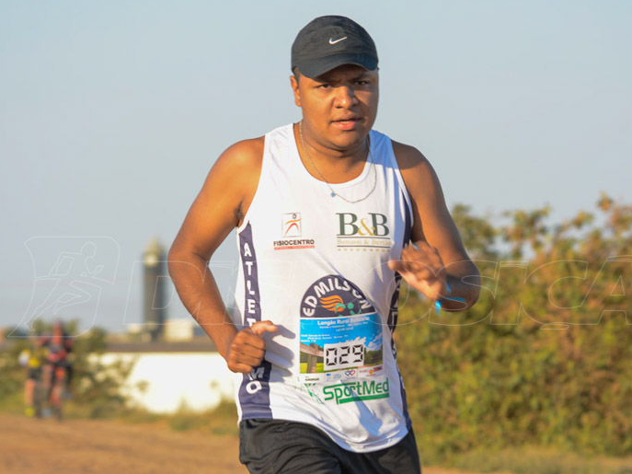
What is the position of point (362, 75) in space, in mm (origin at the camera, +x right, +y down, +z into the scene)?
(169, -583, 7319)

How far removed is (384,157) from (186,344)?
5280 cm

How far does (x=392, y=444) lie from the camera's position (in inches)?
292

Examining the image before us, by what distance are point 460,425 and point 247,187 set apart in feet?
50.1

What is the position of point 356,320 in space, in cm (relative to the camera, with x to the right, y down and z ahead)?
(15, 30, 734)

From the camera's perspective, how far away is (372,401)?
7.40m

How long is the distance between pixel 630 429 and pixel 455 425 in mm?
2317

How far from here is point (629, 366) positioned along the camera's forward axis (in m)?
20.8

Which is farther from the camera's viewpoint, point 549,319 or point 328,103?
point 549,319

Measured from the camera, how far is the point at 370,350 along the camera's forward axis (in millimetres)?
7405

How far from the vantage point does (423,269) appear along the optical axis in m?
6.80

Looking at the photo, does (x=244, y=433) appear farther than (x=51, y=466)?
No

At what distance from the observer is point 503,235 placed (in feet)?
77.9

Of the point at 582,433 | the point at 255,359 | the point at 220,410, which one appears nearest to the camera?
the point at 255,359

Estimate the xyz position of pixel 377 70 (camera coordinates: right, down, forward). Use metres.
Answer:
(0.23, -0.61, 7.44)

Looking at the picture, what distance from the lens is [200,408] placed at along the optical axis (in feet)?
121

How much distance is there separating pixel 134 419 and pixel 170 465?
464 inches

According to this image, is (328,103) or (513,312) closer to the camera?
(328,103)

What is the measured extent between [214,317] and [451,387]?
15.4 meters

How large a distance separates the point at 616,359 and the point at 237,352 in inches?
573

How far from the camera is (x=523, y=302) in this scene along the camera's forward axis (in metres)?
22.5

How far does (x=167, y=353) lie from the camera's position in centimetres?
4917

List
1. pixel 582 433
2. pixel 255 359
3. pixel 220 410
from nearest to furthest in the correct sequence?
pixel 255 359 < pixel 582 433 < pixel 220 410
